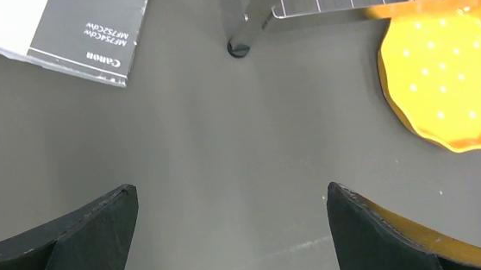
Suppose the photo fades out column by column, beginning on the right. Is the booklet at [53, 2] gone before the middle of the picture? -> no
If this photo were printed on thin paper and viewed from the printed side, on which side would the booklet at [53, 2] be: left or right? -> left
